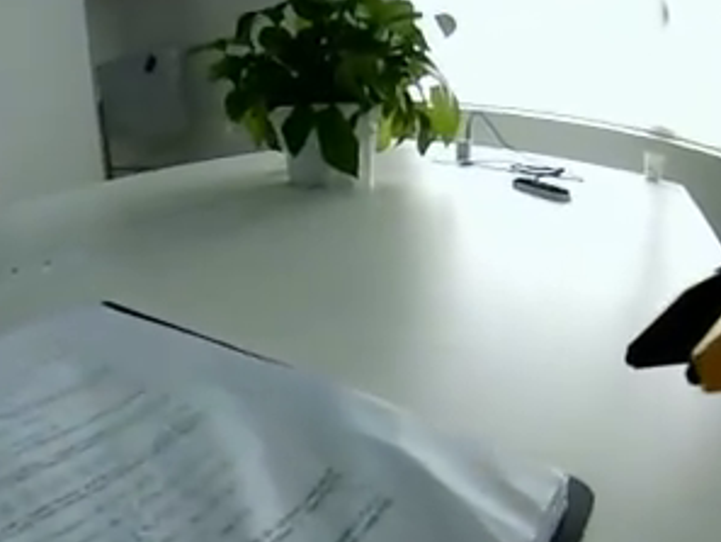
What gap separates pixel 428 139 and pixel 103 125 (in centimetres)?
321.4

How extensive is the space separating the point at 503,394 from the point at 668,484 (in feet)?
0.29

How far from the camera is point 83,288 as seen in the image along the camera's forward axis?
1.176ft

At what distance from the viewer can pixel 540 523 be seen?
0.13m

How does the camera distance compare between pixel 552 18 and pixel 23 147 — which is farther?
pixel 23 147

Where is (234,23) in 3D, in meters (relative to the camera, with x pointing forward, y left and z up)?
(2.724, 0.642, 1.496)

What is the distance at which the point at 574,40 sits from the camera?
189.4 centimetres

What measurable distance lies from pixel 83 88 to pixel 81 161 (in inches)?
17.28

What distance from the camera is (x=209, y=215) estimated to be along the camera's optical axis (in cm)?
59.2

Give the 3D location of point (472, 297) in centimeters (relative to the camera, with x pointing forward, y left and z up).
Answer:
(34.4, -7.6, -1.6)

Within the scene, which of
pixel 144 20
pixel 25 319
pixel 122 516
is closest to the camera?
pixel 122 516

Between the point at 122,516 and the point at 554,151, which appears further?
the point at 554,151

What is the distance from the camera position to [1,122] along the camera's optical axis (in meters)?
2.10

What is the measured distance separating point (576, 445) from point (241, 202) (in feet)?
1.85

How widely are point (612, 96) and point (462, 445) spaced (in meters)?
2.17

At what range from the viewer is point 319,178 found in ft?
2.51

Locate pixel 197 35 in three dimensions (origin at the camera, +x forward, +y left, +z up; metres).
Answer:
(2.871, 0.909, 1.524)

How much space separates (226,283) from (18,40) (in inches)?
105.82

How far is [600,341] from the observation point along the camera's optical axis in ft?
0.95

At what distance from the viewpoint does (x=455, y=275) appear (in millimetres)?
388

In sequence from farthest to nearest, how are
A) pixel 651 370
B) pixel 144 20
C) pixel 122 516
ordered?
pixel 144 20, pixel 651 370, pixel 122 516

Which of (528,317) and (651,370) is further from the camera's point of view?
(528,317)

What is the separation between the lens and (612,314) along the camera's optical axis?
1.086ft
